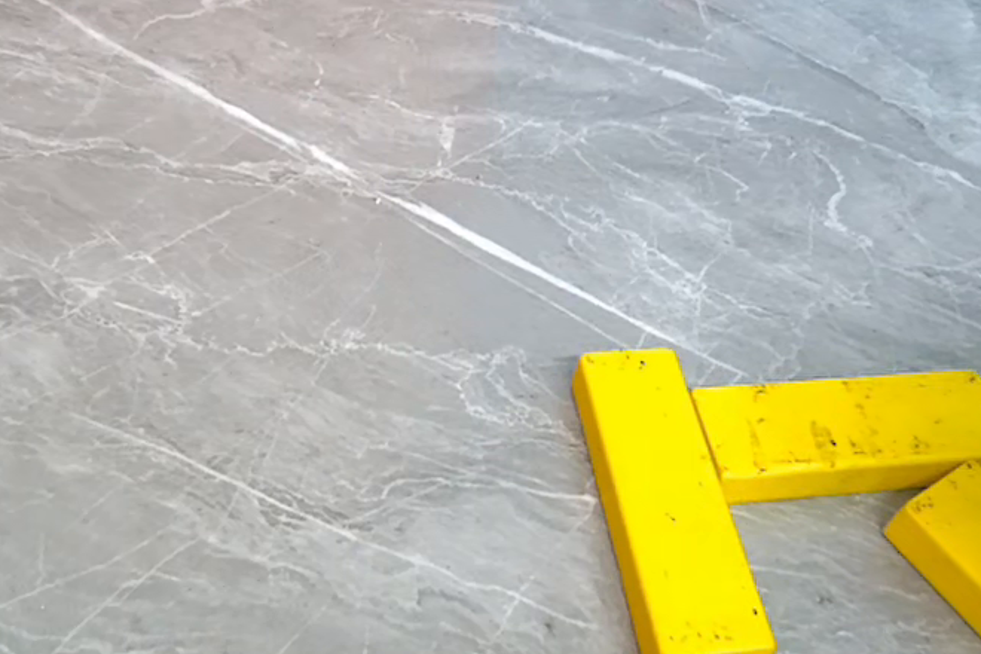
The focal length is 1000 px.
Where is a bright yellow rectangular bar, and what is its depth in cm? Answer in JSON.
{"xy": [669, 516], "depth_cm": 26.4}
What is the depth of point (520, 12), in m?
0.431
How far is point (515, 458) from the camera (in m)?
0.290
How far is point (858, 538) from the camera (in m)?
0.280
